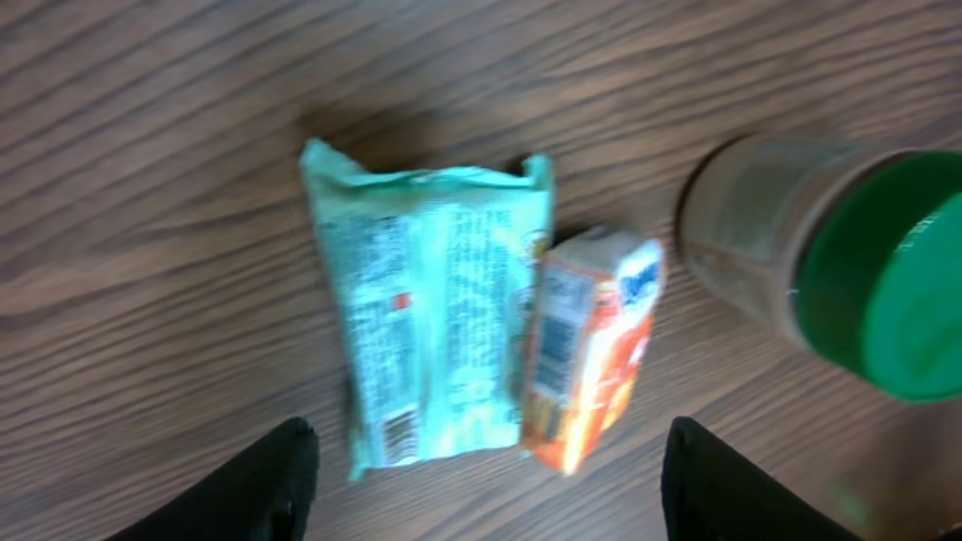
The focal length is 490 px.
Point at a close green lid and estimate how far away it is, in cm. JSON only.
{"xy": [880, 269], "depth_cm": 11.7}
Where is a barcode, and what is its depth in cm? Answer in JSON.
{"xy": [399, 427], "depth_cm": 17.6}
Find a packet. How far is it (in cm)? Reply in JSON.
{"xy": [432, 235], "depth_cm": 14.7}
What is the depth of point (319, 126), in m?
0.154
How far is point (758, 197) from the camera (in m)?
0.154
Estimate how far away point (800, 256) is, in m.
0.137
